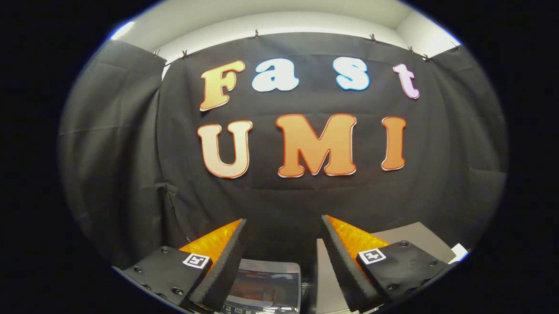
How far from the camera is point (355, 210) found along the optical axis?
0.709 m

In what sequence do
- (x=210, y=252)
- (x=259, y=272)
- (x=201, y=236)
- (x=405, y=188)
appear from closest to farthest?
(x=210, y=252) → (x=259, y=272) → (x=405, y=188) → (x=201, y=236)

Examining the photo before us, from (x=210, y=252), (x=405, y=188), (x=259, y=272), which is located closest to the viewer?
(x=210, y=252)

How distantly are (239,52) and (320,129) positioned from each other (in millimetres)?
781

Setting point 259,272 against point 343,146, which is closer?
point 259,272

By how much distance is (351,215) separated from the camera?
2.340ft

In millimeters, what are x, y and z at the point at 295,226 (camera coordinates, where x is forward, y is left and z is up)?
(756, -84, -424)

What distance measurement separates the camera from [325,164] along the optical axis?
0.715m

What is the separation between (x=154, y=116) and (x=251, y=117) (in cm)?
68.0

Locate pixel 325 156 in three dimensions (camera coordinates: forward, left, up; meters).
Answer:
(0.708, -0.215, 0.004)

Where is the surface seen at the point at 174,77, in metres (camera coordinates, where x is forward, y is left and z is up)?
(0.802, 0.773, 0.667)

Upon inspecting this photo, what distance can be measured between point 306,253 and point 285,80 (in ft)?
3.726

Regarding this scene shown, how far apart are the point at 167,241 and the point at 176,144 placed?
0.708 metres

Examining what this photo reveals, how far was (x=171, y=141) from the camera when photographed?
78.1cm

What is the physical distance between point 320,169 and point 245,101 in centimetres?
54.9

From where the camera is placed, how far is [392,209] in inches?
26.62

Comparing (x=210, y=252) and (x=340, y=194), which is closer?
(x=210, y=252)

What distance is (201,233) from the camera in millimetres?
813

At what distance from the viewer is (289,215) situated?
75.5cm

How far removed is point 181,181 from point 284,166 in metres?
0.627

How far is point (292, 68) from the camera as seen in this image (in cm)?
72.0

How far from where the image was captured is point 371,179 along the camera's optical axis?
2.252 ft
